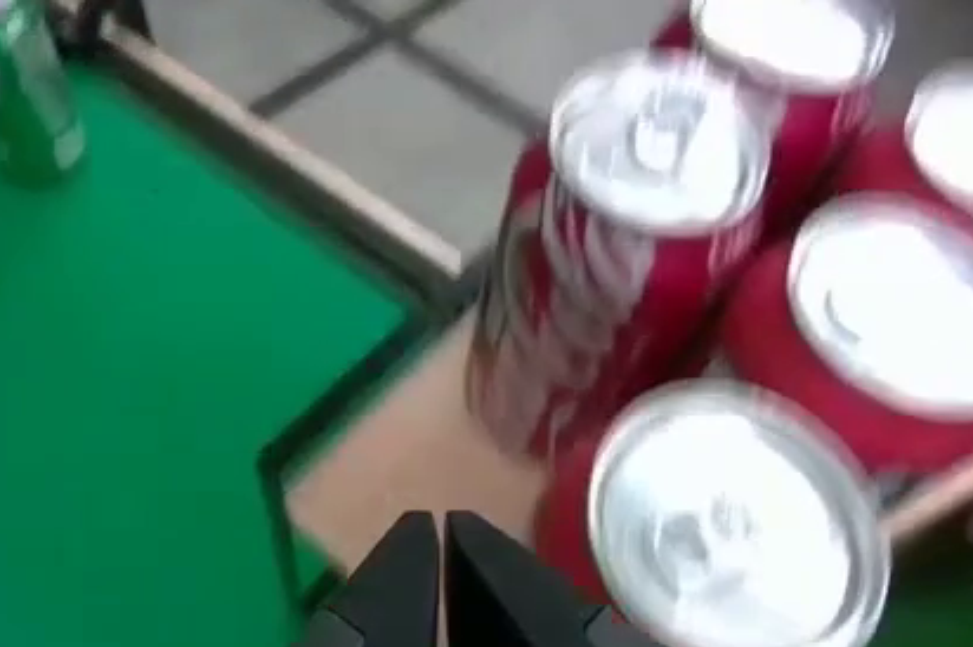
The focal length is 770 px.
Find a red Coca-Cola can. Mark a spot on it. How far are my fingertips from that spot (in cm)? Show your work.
Where the fingertips would meet: at (454, 547), depth ~ 10.9 cm
Red Coca-Cola can: at (629, 225), depth ~ 17.2 cm
Ahead = object depth - fingertip depth = 17.2 - 10.9 = 6.3 cm
Right of the fingertips ~ 4.6 cm
Down from the fingertips ~ -6.2 cm
Distance = sqrt(ahead**2 + right**2 + down**2) = sqrt(6.3**2 + 4.6**2 + (-6.2)**2) = 10.0 cm
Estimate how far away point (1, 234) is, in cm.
50.2
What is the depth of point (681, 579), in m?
0.13
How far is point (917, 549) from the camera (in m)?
0.21
